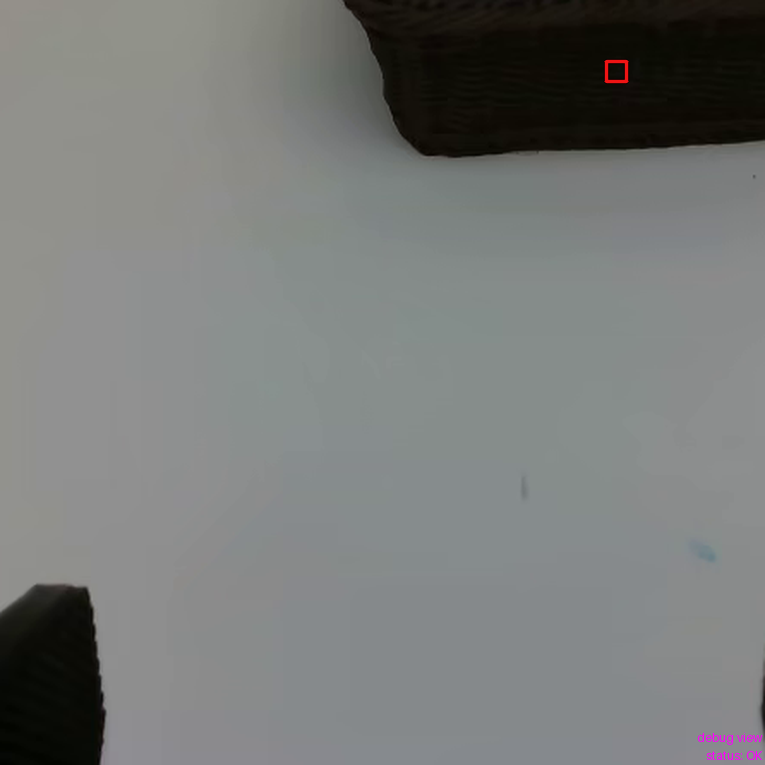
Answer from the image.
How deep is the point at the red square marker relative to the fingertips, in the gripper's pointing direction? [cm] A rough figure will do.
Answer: About 40 cm.
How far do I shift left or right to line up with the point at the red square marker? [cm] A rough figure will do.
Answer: 10 cm right.
